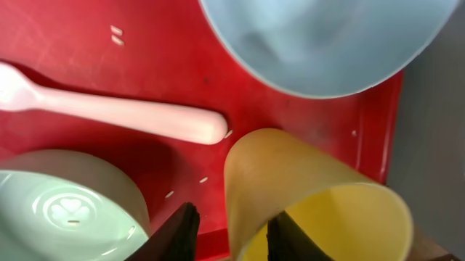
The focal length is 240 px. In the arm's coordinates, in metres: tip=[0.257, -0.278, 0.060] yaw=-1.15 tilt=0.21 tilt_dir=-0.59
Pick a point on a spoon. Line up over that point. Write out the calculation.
Spoon: pixel (131, 116)
Spot straight below the gripper: (230, 214)
Error right in the picture ≈ -0.048 m
Error up in the picture ≈ 0.026 m
Picture right, in the arm's axes = (cos(yaw), sin(yaw)) = (cos(-1.15), sin(-1.15)) = (0.408, -0.913)
Picture up, in the arm's axes = (-sin(yaw), cos(yaw)) = (0.913, 0.408)
Move = error right × picture right + error up × picture up = -0.048 × (0.408, -0.913) + 0.026 × (0.913, 0.408) = (0.004, 0.054) m
Target = tip + move = (0.257, -0.278) + (0.004, 0.054) = (0.261, -0.224) m
Distance to move = √(0.004² + 0.054²) = 0.054 m
Lined up before moving (within 0.02 m)? 0.054 ≥ 0.02, so no
